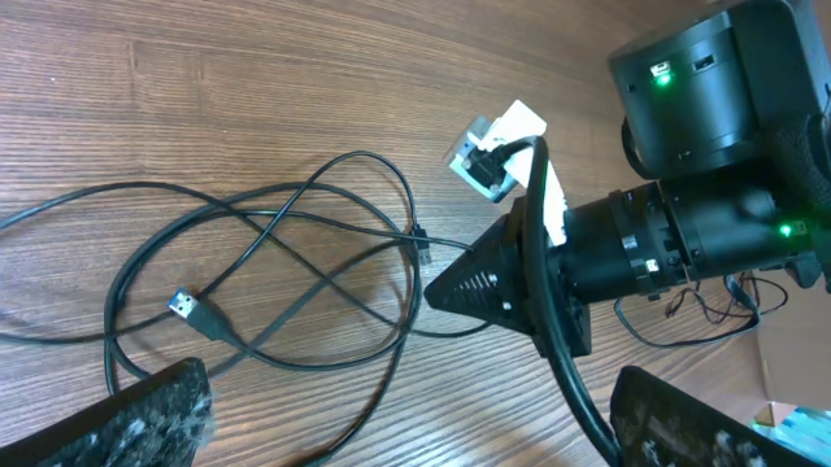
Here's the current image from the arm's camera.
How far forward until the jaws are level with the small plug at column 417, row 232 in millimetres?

249

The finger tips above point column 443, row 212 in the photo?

no

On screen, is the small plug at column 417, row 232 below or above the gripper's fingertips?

above

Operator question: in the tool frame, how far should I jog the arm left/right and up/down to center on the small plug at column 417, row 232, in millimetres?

1 right / 83 down

